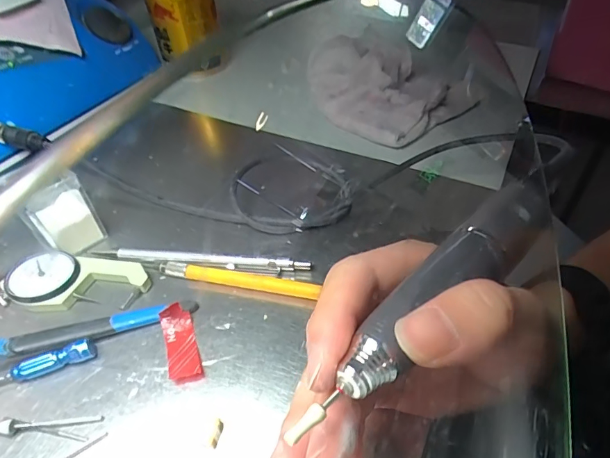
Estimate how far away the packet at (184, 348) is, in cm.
22.6
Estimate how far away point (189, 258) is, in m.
0.262
